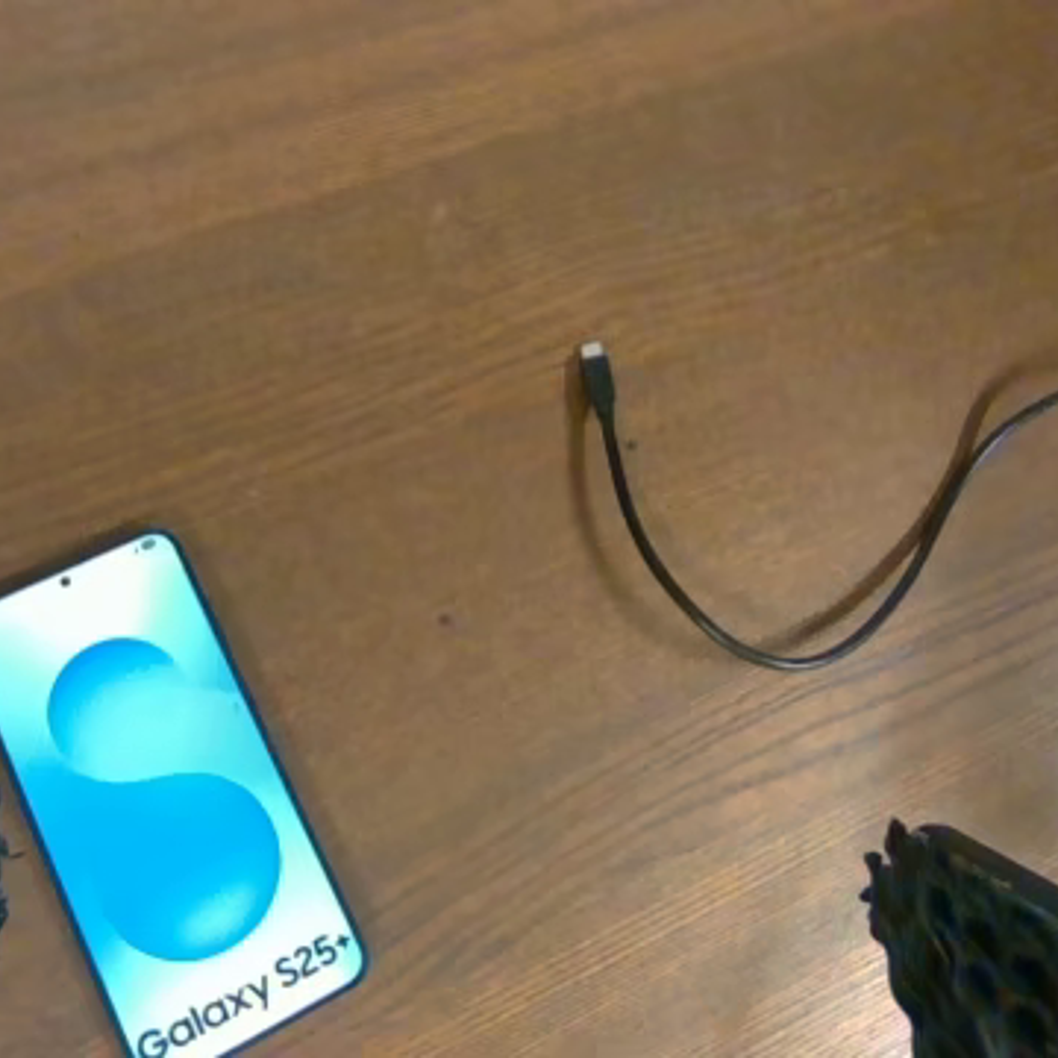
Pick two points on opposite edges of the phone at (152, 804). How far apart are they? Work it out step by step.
True size ~ 7.4 cm
Edge pixels: (46, 851), (272, 752)
Apparent size = sqrt((272 - 46)**2 + (851 - 752)**2) = 247 px
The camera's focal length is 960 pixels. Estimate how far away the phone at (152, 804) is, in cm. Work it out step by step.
Depth = focal length * true size / apparent size = 960 * 7.4 / 247 = 28.8 cm
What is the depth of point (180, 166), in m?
0.364
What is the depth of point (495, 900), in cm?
31.3
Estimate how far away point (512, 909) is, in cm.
31.3
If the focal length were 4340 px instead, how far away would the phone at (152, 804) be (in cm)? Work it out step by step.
Depth = focal length * true size / apparent size = 4340 * 7.4 / 247 = 130.0 cm
